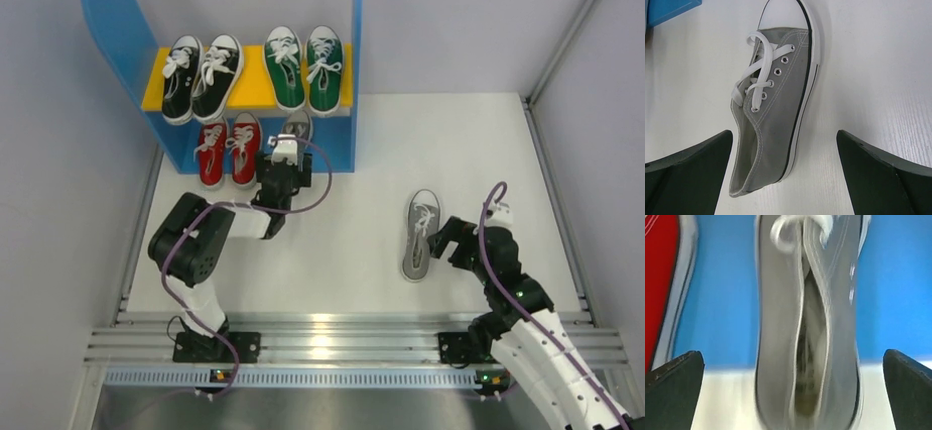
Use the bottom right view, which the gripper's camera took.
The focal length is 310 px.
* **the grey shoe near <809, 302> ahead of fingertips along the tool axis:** 3.1 cm
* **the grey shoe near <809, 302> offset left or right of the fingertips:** right 0.9 cm
